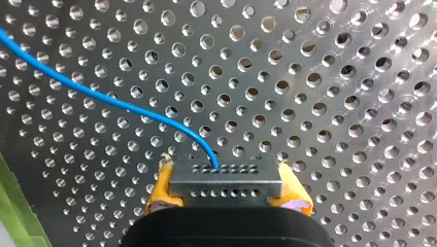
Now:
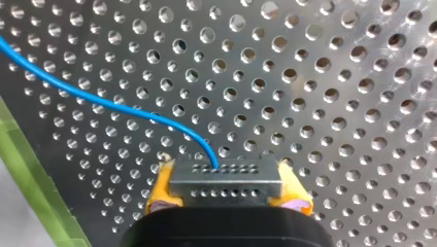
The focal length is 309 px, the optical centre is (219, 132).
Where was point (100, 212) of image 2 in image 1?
[62, 211]
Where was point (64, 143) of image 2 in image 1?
[31, 140]
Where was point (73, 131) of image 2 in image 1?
[41, 129]
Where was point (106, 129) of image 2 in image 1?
[74, 129]
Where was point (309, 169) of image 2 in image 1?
hidden
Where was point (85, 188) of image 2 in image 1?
[48, 186]
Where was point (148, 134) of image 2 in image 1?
[115, 137]
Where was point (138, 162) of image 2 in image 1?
[103, 164]
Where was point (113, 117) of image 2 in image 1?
[82, 119]
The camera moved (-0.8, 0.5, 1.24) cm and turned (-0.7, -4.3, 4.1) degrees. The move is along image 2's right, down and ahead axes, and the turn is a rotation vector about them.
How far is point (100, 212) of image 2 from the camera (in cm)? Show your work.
Match in image 1: (62, 211)
Lens distortion: small
Without the rotation = (62, 211) rotated by (0.7, 4.3, -4.1) degrees = (96, 214)
Parallax in x = 96 - 100 = -4 px, too small to triangulate
Depth by eye ~ 28.2 cm
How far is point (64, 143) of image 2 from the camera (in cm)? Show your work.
Match in image 1: (31, 140)
Lens distortion: small
Without the rotation = (31, 140) rotated by (0.7, 4.3, -4.1) degrees = (62, 148)
Parallax in y = 148 - 143 = 5 px, too small to triangulate
Depth by eye ~ 25.6 cm
